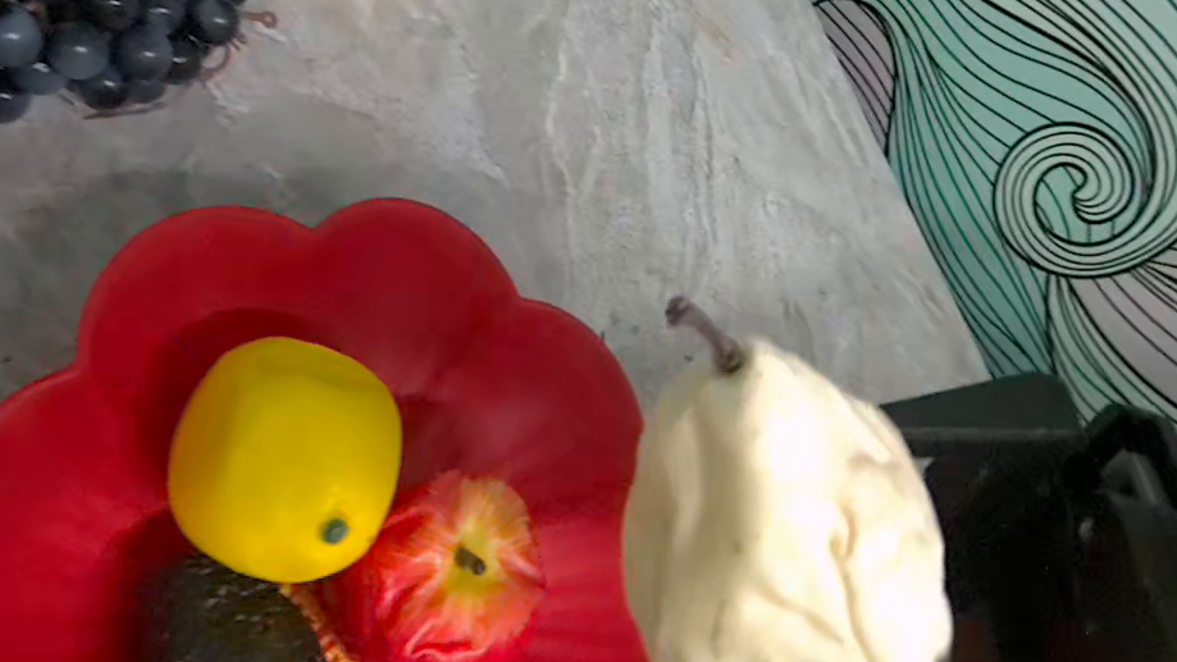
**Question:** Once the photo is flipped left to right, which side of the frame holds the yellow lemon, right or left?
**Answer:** right

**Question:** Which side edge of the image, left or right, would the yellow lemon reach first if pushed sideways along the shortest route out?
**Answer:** left

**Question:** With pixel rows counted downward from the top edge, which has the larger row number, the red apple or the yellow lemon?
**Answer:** the red apple

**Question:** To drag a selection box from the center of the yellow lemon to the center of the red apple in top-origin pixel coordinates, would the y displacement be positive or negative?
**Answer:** positive

